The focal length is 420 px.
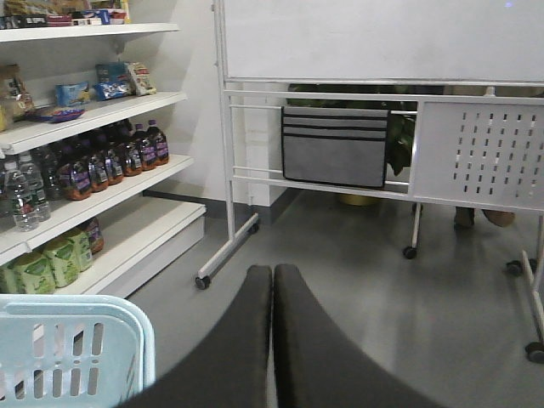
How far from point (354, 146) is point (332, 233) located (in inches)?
27.87

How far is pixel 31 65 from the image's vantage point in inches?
63.07

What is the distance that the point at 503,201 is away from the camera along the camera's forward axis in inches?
55.99

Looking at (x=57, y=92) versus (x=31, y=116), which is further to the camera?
(x=57, y=92)

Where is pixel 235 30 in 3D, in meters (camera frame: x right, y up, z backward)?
(-0.126, 0.594, -1.548)

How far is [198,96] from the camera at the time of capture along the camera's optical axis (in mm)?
2106

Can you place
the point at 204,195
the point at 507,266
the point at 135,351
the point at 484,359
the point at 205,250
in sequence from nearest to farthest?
1. the point at 135,351
2. the point at 484,359
3. the point at 507,266
4. the point at 205,250
5. the point at 204,195

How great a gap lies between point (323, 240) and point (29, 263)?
4.087 feet

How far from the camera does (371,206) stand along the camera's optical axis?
2.412 m

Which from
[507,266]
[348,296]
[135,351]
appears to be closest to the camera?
[135,351]

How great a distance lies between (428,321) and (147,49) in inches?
69.52

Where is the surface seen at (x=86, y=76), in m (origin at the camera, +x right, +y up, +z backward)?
(-0.798, 0.502, -1.847)

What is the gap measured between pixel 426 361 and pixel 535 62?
962 mm

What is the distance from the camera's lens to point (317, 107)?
160.0cm

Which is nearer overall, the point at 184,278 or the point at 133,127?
the point at 184,278

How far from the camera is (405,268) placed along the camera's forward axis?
1.808 metres

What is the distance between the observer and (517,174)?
137.7 centimetres

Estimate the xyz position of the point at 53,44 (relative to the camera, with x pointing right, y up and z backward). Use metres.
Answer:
(-0.850, 0.583, -1.675)

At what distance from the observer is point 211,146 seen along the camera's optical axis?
7.185 ft

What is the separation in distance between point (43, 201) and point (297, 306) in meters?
1.506

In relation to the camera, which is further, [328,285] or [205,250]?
[205,250]

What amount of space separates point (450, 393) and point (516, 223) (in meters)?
1.282

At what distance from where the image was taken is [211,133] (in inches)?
85.02
